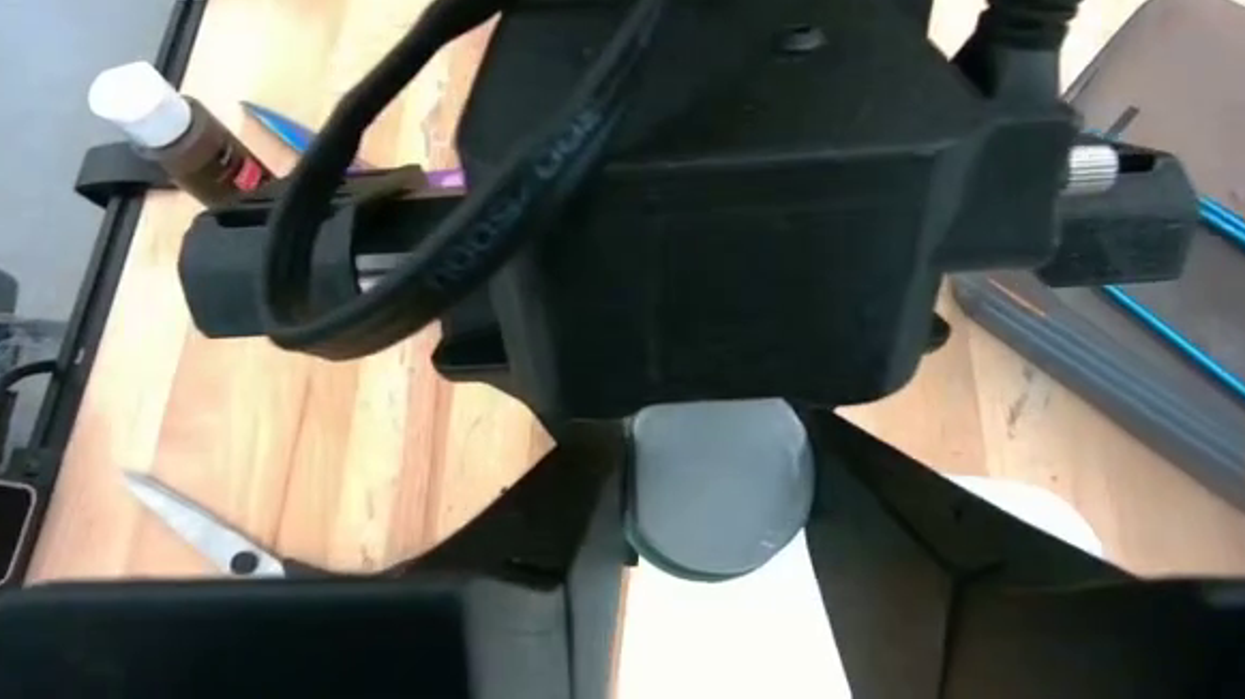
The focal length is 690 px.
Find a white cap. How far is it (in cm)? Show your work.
Position in the image: (131, 97)
Edges: (122, 130), (160, 76)
Apparent size = √((160 - 122)² + (130 - 76)²) = 66 px
Real size ≈ 2.6 cm
Distance = focal length × real size / apparent size = 690 × 2.6 / 66 = 27.2 cm
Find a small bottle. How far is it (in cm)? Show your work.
Position in the image: (178, 134)
Edges: (157, 159), (202, 107)
Apparent size = √((202 - 157)² + (159 - 107)²) = 69 px
Real size ≈ 2.8 cm
Distance = focal length × real size / apparent size = 690 × 2.8 / 69 = 28.0 cm
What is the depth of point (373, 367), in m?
0.321
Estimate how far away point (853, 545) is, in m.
0.080
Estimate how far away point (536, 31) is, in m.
0.081
